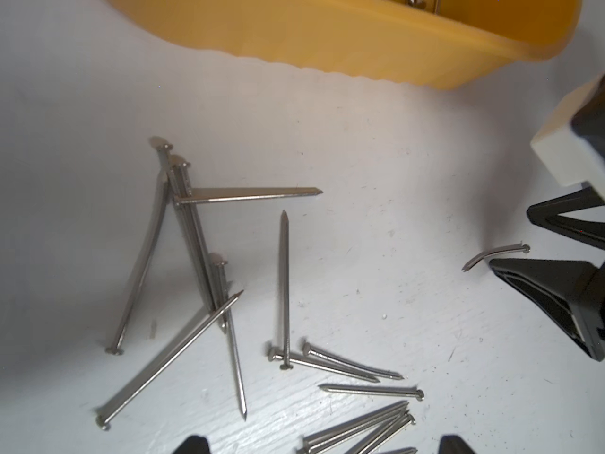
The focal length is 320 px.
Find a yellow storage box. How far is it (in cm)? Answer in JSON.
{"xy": [356, 33], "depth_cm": 12.4}
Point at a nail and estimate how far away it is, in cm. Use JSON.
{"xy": [337, 388], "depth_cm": 18.0}
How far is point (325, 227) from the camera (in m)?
0.175
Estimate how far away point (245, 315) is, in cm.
15.6
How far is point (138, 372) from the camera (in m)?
0.135
